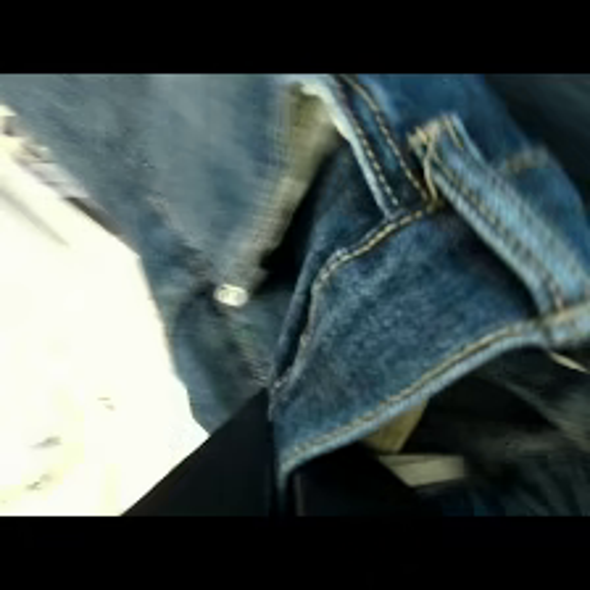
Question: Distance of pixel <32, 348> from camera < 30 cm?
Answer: No.

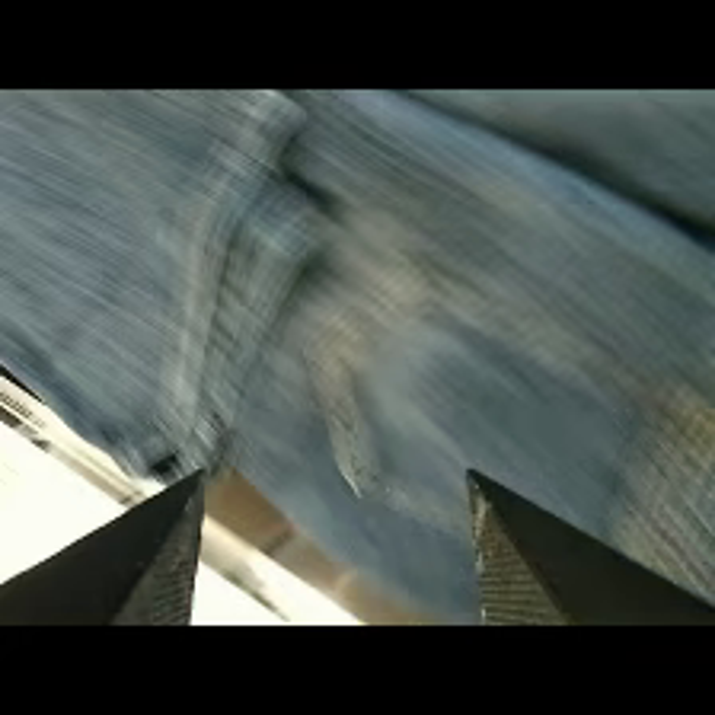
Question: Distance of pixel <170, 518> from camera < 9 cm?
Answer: No.

